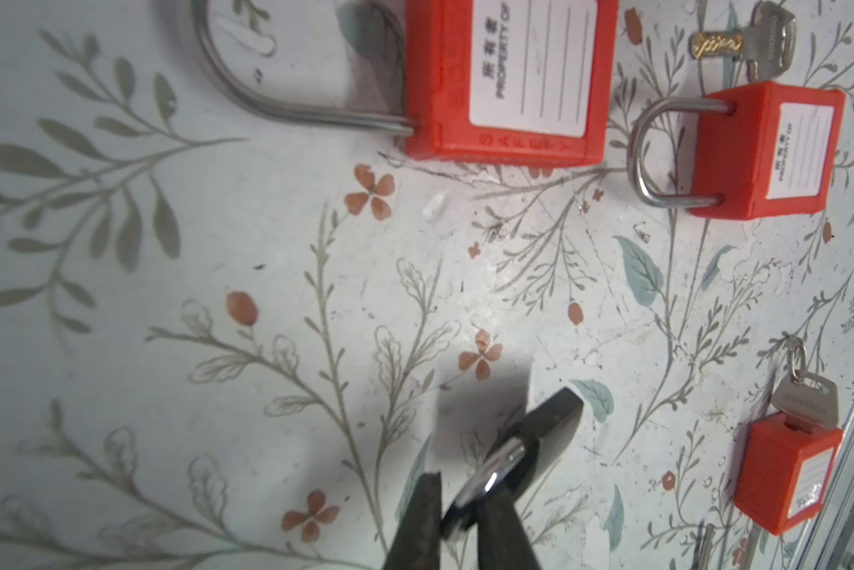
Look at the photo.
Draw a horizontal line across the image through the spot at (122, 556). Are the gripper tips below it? no
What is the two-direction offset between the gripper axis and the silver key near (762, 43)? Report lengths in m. 0.109m right, then 0.099m up
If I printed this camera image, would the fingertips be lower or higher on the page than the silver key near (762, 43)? lower
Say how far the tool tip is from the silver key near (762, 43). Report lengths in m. roughly 0.173m
